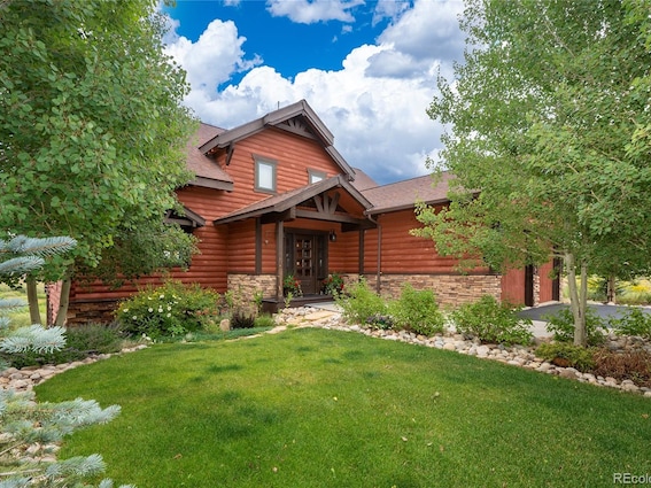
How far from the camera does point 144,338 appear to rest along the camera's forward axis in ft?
23.5

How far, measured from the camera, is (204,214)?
11.6 metres

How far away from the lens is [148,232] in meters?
6.60

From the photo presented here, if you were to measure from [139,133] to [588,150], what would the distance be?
501 centimetres

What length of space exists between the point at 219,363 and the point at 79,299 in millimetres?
6035

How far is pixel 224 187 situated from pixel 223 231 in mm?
1590

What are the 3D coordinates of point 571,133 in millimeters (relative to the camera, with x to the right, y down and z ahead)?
(2919, -1311, 4170)

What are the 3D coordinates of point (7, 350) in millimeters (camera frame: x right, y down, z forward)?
(-1174, 394, 1262)

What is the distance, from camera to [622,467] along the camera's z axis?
9.14ft

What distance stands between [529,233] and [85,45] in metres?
6.69

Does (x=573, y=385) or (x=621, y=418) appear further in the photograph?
(x=573, y=385)

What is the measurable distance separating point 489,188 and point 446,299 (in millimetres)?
5767

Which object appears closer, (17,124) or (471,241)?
(17,124)

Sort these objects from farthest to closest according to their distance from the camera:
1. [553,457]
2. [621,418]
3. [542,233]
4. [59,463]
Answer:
1. [542,233]
2. [621,418]
3. [553,457]
4. [59,463]

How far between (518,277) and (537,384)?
7.49 metres

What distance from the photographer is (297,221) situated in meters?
12.7

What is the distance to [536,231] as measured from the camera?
5.65 meters

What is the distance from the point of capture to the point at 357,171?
20829 millimetres

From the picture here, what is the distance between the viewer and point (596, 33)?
5.27 m

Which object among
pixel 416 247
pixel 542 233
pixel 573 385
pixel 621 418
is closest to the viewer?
pixel 621 418

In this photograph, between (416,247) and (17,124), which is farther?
(416,247)

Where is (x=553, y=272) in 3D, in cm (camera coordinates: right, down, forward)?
(401, 50, 616)

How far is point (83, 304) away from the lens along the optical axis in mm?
8935
